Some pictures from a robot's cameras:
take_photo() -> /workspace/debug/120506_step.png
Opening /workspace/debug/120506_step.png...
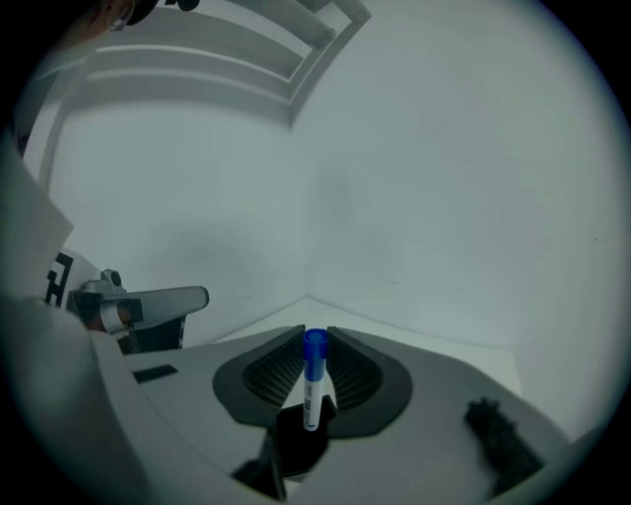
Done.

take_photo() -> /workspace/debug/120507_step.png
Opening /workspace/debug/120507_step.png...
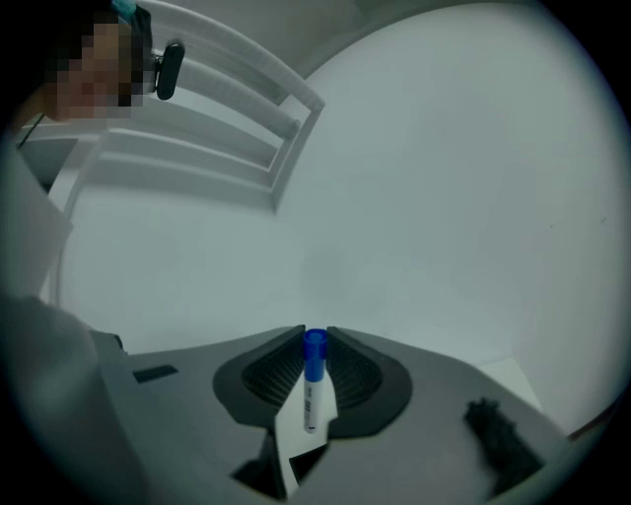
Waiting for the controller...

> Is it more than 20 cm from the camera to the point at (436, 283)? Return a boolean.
true
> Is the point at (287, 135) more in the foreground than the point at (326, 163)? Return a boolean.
false
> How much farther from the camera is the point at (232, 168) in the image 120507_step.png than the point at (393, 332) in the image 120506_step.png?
33.1 cm
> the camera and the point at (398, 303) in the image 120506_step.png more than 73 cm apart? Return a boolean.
false
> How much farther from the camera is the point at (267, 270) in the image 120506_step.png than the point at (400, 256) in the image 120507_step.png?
16.4 cm
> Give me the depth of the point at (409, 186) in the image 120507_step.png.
39.3 cm
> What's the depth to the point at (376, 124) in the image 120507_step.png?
45.2 cm
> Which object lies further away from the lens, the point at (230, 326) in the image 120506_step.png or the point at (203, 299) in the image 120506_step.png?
the point at (230, 326) in the image 120506_step.png
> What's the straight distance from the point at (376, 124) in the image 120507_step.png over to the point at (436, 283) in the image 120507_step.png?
59.9 cm
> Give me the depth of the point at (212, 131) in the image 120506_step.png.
37.8 cm
